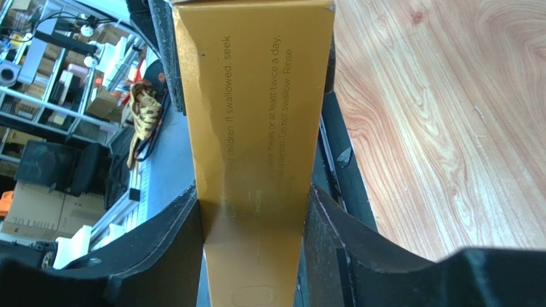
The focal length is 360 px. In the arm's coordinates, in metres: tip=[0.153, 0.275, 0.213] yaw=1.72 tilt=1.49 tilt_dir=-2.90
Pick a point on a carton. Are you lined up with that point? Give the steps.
Carton: at (252, 6)
Where the gripper would land if it went straight down: (467, 268)
Error right in the picture: about 0.064 m, ignoring height (the point only appears left of the landing spot because of the viewpoint)
Error up in the picture: about 0.008 m
Picture right, in the arm's axes = (cos(yaw), sin(yaw)) = (cos(1.72), sin(1.72)) = (-0.149, 0.989)
Picture up, in the arm's axes = (-sin(yaw), cos(yaw)) = (-0.989, -0.149)
Move = error right * picture right + error up * picture up = 0.064 * (-0.149, 0.989) + 0.008 * (-0.989, -0.149) = (-0.017, 0.062) m
New position = tip + move = (0.153, 0.275) + (-0.017, 0.062) = (0.136, 0.337) m
Distance to move = sqrt((-0.017)^2 + 0.062^2) = 0.064 m
Lined up (within 0.02 m)? 0.064 >= 0.02, so no
